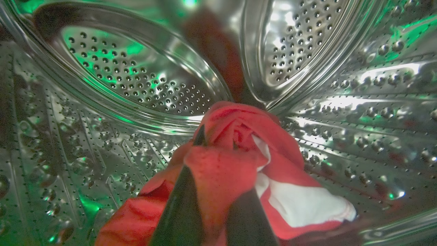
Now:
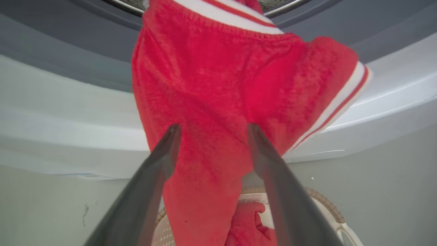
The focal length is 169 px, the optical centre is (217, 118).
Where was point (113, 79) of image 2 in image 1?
out of view
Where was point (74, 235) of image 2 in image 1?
out of view
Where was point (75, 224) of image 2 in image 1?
out of view
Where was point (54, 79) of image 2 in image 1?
out of view
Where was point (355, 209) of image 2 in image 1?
out of view
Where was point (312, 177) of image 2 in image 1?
out of view
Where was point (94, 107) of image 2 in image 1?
out of view
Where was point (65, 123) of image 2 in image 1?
out of view
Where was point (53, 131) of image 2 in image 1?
out of view
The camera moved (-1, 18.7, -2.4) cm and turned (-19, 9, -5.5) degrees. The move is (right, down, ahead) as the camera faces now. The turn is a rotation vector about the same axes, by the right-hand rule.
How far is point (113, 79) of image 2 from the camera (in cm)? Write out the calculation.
Same point in image 1: out of view, so can't triangulate
Depth by eye: about 12.5 cm
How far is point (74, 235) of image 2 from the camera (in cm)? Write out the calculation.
Same point in image 1: out of view, so can't triangulate
Depth by eye: about 35.7 cm
